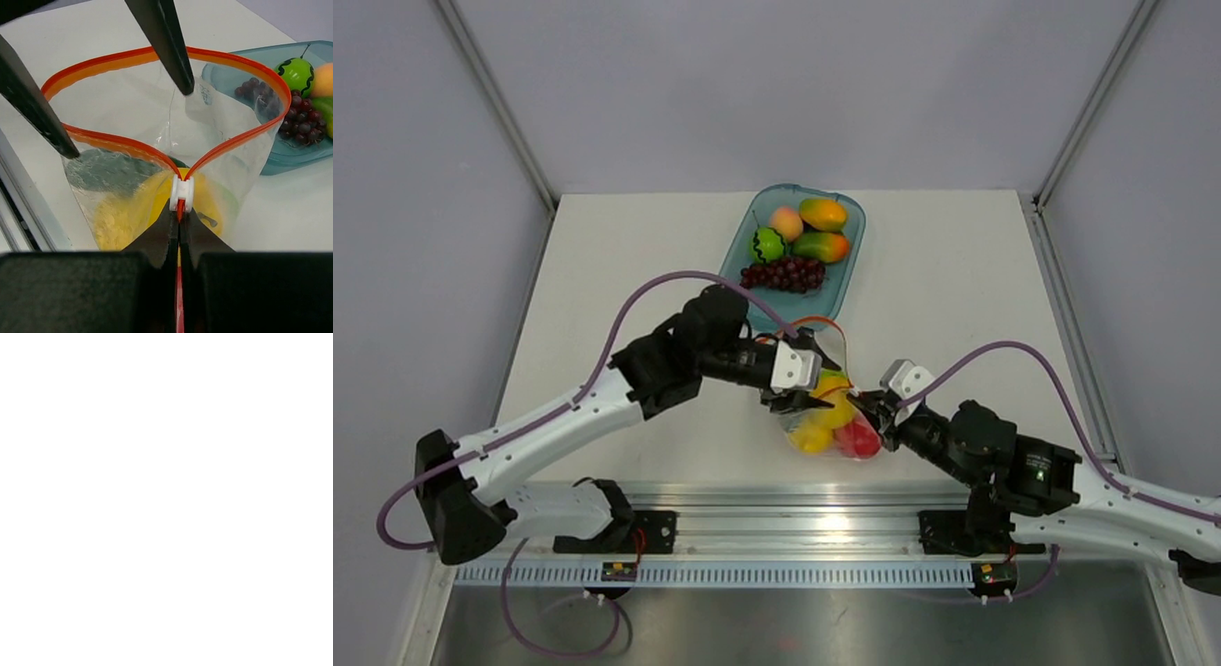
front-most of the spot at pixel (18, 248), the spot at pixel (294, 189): spot at pixel (18, 248)
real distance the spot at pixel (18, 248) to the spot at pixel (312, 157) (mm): 415
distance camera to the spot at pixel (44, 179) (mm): 411
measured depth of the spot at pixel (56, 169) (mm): 421
